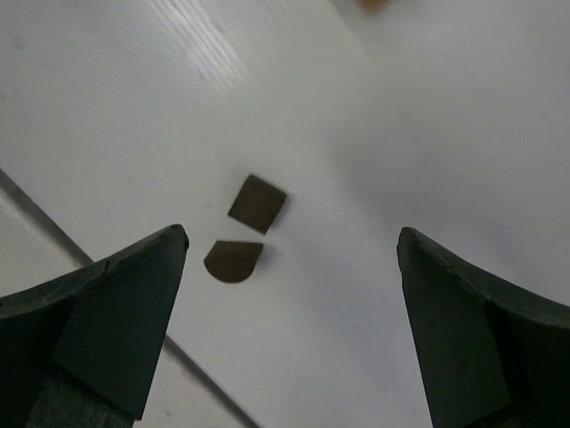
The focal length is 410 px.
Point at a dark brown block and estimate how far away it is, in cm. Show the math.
Pixel: (256, 208)
Endpoints: (246, 224), (269, 184)
Span in pixels = √((269 - 246)² + (224 - 184)²) = 46 px
Actual span ≈ 3.1 cm
Distance = focal length · actual span / span in pixels = 410 · 3.1 / 46 = 27.6 cm
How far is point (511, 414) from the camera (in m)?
0.07
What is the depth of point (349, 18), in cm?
24.4
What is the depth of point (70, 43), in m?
0.27
